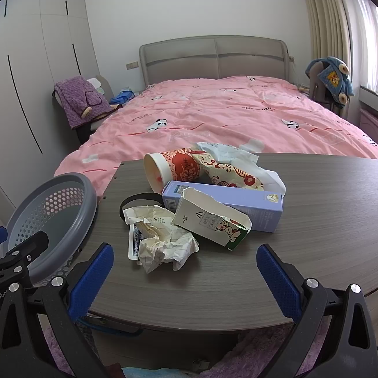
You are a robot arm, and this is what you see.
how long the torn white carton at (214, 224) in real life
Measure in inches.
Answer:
3.2
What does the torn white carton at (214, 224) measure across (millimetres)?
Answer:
43
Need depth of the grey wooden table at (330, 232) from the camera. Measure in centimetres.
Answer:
18.8
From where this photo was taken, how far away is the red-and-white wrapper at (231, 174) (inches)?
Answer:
9.1
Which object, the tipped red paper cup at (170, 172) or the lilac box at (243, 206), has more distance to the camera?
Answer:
tipped red paper cup
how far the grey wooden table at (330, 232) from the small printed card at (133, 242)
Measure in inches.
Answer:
10.8
